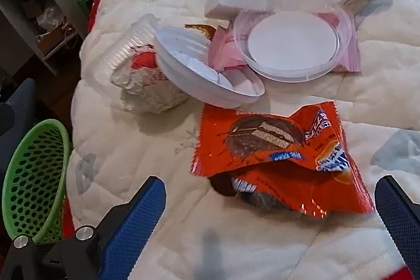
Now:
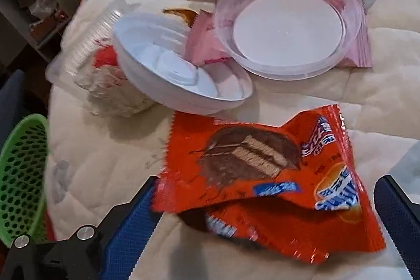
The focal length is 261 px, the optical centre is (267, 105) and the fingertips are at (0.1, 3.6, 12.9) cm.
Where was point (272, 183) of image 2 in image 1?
[283, 152]
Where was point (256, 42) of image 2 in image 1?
[267, 52]
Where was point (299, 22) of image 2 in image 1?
[301, 35]
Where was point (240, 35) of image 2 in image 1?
[252, 47]
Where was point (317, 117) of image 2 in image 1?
[317, 110]
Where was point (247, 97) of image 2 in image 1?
[261, 95]
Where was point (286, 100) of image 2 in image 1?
[291, 98]
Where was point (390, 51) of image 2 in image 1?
[376, 58]
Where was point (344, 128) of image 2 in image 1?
[337, 118]
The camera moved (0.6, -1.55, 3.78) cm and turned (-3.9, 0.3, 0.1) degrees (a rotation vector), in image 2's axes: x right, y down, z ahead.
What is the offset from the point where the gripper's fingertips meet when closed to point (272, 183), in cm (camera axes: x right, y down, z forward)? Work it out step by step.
In image 1: (283, 152)
Lens distortion: small
With the camera's turn undone = (283, 152) rotated by (3.9, -0.3, -0.1) degrees = (282, 134)
Parallax in y = 134 - 183 = -49 px
Pixels from centre = 134 - 105 = 29 px
Depth = (focal length · move down - pixels from centre · move ahead) / parallax = (261 · (-1.55) - 29 · 3.78) / (-49) = (-404.55 - 109.62) / (-49) = -514.17 / (-49) = 10.5 cm
Right of the camera = (x - centre x) · depth / focal length = (272 - 267) · 10.5 / 261 = 0.2 cm
Down from the camera = (y - centre y) · depth / focal length = (183 - 105) · 10.5 / 261 = 3.1 cm
Offset = (right, down, depth) - fingertips = (0.2, 3.1, 10.5) - (0.1, 3.6, 12.9) = (0.1, -0.5, -2.4) cm
Would the fingertips close on that exact spot? maybe
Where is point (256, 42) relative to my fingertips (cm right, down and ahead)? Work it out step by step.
In image 1: (267, 52)
Lens distortion: small
With the camera's turn undone = (267, 52) rotated by (3.9, -0.3, -0.1) degrees = (266, 33)
Parallax in x = 266 - 256 = 10 px
Pixels from centre = 266 - 267 = -1 px
Depth = (focal length · move right - pixels from centre · move ahead) / parallax = (261 · 0.6 - (-1) · 3.78) / 10 = (156.6 - (-3.78)) / 10 = 160.38 / 10 = 16.0 cm
Right of the camera = (x - centre x) · depth / focal length = (256 - 267) · 16.0 / 261 = -0.7 cm
Down from the camera = (y - centre y) · depth / focal length = (42 - 105) · 16.0 / 261 = -3.9 cm
Offset = (right, down, depth) - fingertips = (-0.7, -3.9, 16.0) - (0.1, 3.6, 12.9) = (-0.8, -7.5, 3.1) cm
Would the fingertips close on that exact spot? no
